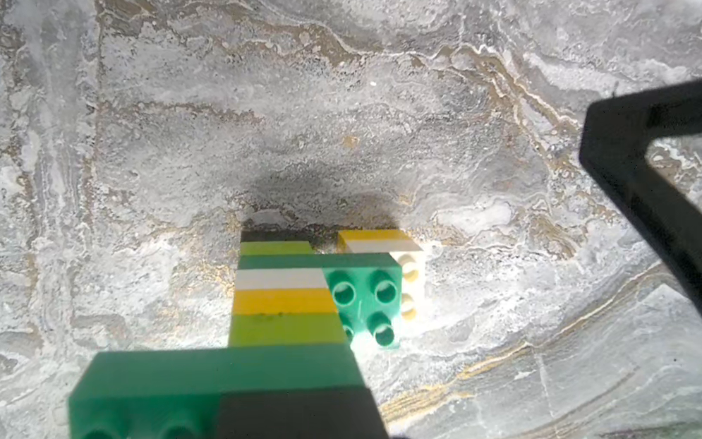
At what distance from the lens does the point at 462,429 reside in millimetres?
273

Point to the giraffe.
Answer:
[285,311]

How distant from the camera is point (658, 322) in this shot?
281mm

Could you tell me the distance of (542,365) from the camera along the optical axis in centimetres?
27.4

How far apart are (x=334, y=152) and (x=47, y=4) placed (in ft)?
0.463

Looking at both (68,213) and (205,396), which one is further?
(68,213)

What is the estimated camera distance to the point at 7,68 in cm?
19.1

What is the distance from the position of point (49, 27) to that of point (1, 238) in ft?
0.306

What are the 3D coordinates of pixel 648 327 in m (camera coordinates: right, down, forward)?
(0.160, 0.054, 0.281)

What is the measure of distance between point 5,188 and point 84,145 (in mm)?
41

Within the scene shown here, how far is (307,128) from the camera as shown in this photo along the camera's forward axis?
222 millimetres

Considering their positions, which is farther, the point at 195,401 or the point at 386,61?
the point at 386,61

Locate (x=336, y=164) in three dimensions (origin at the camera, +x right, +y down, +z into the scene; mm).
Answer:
(-8, -25, 229)

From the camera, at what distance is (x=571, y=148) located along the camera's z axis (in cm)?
25.1

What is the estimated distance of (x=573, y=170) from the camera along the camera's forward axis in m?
0.253

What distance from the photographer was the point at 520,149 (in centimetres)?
24.5

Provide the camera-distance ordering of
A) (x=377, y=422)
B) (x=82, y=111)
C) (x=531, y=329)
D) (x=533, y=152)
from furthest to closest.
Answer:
(x=531, y=329) > (x=533, y=152) > (x=82, y=111) > (x=377, y=422)

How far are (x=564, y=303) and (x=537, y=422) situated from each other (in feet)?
0.215
